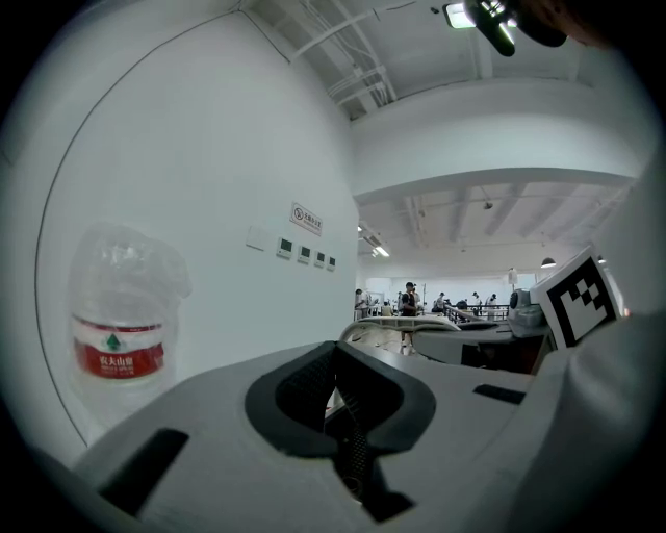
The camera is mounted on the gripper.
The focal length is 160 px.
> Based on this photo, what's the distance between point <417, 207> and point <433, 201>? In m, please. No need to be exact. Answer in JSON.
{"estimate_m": 0.4}
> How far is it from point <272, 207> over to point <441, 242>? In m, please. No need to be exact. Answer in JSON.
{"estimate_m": 5.4}
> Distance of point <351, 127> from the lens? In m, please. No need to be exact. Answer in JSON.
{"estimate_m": 1.6}
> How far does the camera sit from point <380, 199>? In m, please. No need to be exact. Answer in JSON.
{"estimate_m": 1.4}
